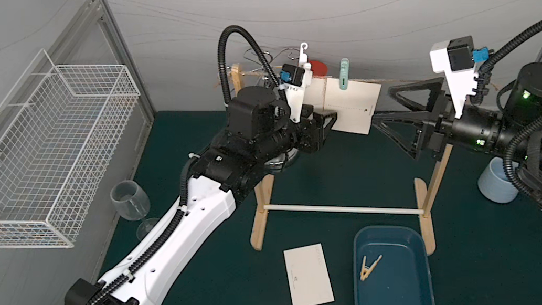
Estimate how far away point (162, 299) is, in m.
0.450
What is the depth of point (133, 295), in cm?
41.7
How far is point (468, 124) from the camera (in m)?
0.485
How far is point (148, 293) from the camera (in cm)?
42.2
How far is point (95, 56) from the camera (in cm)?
97.3
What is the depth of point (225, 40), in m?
0.526
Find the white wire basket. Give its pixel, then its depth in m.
(53, 143), 0.736 m
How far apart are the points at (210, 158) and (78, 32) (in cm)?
55.4
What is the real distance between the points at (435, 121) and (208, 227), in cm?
32.0
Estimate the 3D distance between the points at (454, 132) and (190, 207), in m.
0.352
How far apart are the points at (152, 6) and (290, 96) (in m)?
0.554
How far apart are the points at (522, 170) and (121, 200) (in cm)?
77.8
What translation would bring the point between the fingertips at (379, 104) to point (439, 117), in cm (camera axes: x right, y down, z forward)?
6.4, 2.5, -7.3
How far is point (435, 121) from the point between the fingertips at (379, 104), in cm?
10.5
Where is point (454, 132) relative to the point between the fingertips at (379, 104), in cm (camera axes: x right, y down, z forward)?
8.8, 4.3, -5.3
